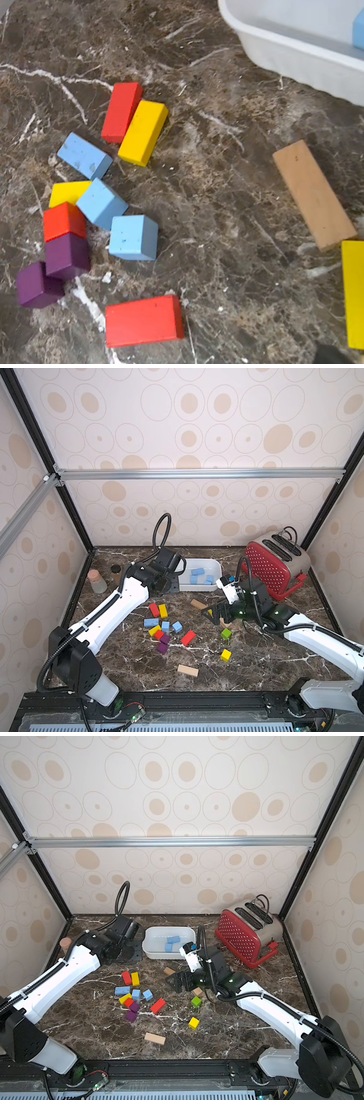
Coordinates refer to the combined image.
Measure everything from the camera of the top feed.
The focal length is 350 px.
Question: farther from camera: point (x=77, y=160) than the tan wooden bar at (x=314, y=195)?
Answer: Yes.

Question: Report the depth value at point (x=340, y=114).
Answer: Point (x=340, y=114) sits about 292 millimeters away.

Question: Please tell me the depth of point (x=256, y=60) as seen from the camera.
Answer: 310 millimeters from the camera.

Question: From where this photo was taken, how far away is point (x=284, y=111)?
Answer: Looks like 309 millimeters.

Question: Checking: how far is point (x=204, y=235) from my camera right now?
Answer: Somewhere near 295 millimeters.

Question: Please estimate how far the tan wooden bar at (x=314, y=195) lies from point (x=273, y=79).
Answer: Roughly 112 millimeters in a straight line.

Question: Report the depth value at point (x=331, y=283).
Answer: It's about 254 millimeters away.

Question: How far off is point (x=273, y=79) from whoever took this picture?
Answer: It's roughly 323 millimeters from the lens.

